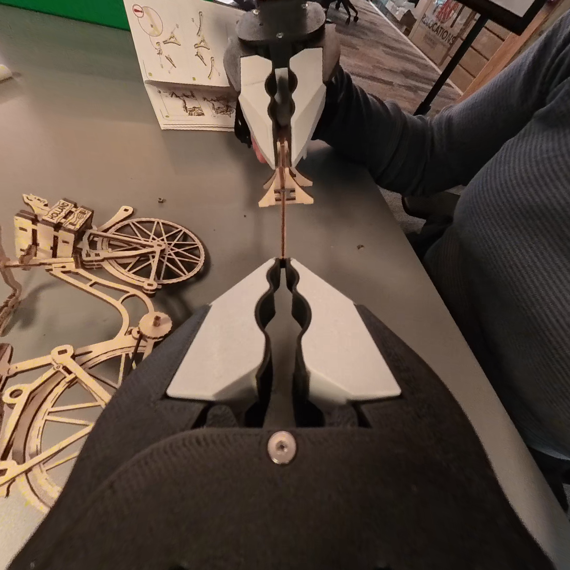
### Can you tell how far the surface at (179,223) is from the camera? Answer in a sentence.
From the viewpoint of this photo, the surface at (179,223) is 20.5 centimeters away.

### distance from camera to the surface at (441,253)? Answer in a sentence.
The surface at (441,253) sits 31.5 centimeters from the camera.

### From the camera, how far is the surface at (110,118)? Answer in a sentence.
The surface at (110,118) sits 24.5 centimeters from the camera.

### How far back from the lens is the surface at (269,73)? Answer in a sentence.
The camera is separated from the surface at (269,73) by 17.7 centimeters.

